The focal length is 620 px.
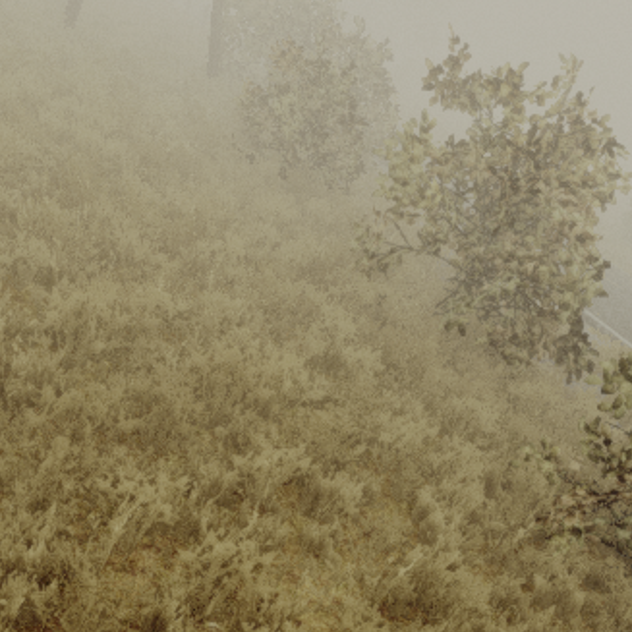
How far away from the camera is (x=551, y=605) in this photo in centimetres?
456

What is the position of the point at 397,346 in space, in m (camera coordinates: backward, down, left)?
(-6.78, 0.37, -0.92)

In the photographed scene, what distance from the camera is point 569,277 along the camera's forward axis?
22.3 ft

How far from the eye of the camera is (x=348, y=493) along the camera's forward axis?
14.5 feet

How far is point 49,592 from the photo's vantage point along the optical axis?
3010 millimetres

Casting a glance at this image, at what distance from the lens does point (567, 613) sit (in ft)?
14.7

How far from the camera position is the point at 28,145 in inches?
303

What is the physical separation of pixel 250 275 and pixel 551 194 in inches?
139

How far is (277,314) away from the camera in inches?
282

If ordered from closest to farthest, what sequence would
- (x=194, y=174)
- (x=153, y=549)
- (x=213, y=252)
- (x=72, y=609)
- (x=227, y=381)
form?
(x=72, y=609) < (x=153, y=549) < (x=227, y=381) < (x=213, y=252) < (x=194, y=174)

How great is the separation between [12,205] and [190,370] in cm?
291

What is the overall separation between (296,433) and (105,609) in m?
2.17

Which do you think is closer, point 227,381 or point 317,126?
point 227,381

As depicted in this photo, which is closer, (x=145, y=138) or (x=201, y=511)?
(x=201, y=511)

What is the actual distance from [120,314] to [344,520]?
2517 mm

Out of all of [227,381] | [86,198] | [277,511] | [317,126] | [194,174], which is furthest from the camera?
[317,126]

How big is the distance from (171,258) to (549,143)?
468cm

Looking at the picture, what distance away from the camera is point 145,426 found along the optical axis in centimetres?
456

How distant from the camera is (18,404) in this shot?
436 cm

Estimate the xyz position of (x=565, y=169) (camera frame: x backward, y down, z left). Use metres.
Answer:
(-7.38, -1.72, -3.00)

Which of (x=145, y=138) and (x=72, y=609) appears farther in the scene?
(x=145, y=138)

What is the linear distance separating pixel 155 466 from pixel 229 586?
3.60 ft

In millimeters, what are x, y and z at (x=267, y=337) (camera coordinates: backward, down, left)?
(-6340, 247, 462)
